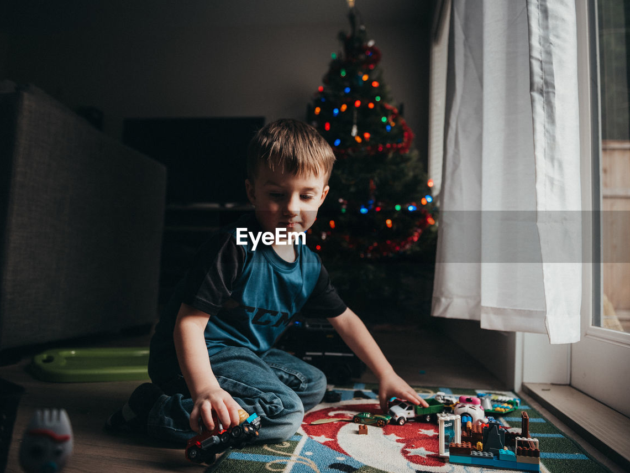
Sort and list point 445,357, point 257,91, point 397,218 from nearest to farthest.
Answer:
point 445,357 < point 397,218 < point 257,91

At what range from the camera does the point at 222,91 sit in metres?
3.75

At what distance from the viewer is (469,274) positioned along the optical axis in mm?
1086

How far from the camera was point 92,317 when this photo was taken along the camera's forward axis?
1526 mm

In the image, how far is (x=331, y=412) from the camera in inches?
34.6

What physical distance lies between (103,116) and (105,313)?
289 cm

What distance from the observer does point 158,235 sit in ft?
6.46

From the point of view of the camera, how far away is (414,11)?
3432 millimetres

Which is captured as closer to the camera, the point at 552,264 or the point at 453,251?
the point at 552,264

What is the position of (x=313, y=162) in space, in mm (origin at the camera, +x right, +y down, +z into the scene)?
(-2, -134, 783)

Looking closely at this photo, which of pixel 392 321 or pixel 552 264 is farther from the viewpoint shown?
pixel 392 321

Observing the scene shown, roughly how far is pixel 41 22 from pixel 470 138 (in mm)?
4317

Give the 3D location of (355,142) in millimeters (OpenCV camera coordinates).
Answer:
(202, -465, 2126)

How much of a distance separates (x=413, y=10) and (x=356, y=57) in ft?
5.03

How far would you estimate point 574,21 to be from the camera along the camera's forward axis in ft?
2.53

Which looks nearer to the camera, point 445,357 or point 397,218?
point 445,357

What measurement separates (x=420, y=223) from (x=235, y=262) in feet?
4.79

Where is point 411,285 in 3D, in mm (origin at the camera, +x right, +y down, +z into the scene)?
(596, 301, 2627)

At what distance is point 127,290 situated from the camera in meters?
1.73

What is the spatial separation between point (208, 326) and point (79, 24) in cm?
419

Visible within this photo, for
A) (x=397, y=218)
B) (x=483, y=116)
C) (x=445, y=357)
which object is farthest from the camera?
(x=397, y=218)

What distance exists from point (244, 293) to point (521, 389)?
2.45ft

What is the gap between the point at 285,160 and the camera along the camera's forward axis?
77 centimetres
